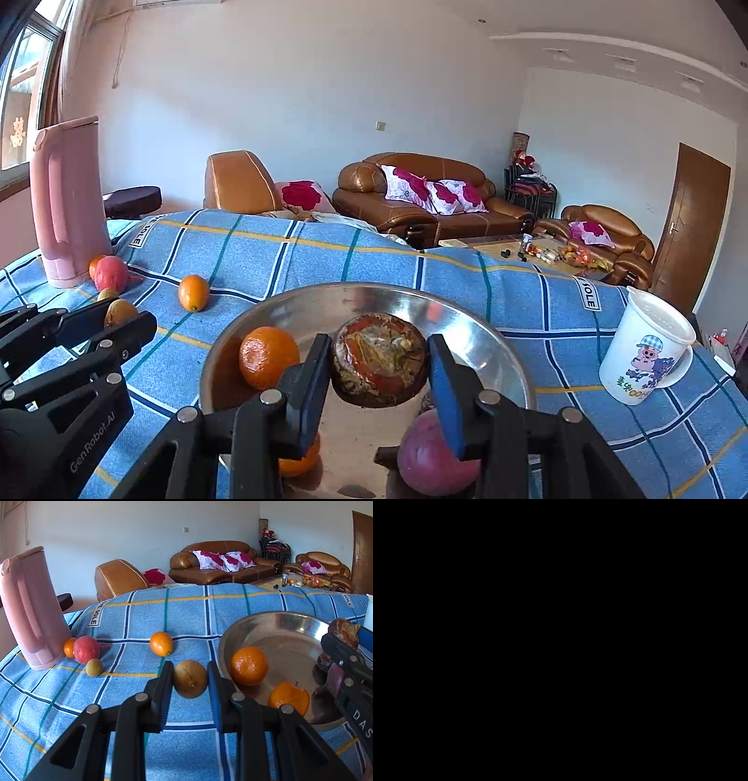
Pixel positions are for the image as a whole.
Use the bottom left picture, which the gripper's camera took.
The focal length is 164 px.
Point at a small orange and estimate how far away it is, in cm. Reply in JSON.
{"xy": [68, 647], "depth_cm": 24.3}
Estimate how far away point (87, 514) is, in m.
1.528
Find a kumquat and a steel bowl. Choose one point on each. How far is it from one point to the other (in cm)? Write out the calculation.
Kumquat: at (161, 643), depth ≈ 24.3 cm
Steel bowl: at (283, 621), depth ≈ 26.5 cm
Gap across the image ≈ 21.6 cm
Depth gap = 26.5 − 24.3 = 2.2 cm
Total distance = √(gap across the image² + depth gap²) = √(21.6² + 2.2²) = 21.7 cm
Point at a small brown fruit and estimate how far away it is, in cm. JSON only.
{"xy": [94, 667], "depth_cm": 20.8}
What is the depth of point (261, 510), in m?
3.376
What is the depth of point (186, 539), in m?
2.571
